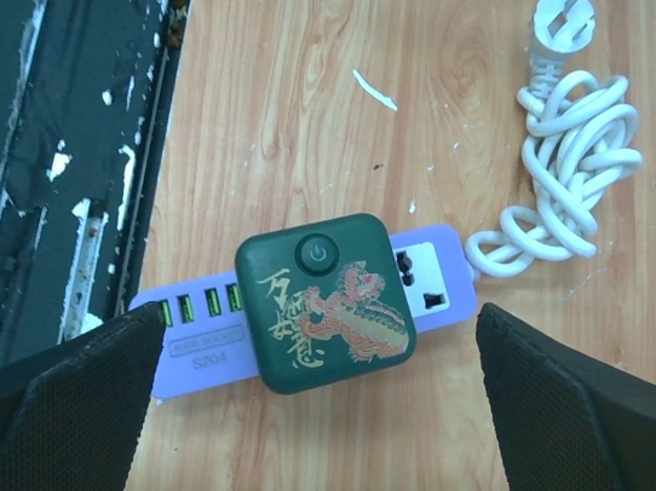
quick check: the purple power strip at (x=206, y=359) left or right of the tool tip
Left
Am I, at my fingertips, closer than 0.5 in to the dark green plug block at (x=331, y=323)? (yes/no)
No
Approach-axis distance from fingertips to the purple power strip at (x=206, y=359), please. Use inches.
1.1 in
